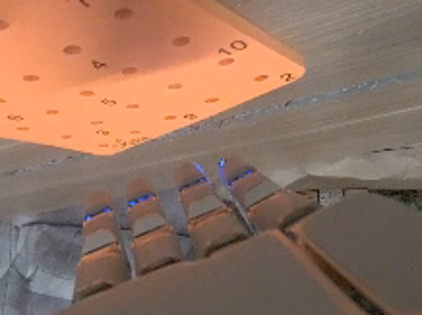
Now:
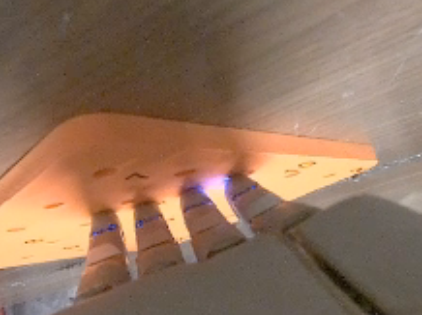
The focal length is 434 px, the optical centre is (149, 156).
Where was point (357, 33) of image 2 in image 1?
out of view
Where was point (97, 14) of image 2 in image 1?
out of view
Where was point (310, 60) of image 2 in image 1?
out of view
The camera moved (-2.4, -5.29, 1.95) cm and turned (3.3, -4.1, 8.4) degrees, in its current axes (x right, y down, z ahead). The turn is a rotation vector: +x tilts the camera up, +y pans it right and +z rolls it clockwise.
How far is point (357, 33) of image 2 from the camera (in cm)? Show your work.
In image 1: out of view, so can't triangulate
Depth ≈ 11.8 cm
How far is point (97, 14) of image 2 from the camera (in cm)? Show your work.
In image 1: out of view, so can't triangulate
Depth ≈ 8.8 cm
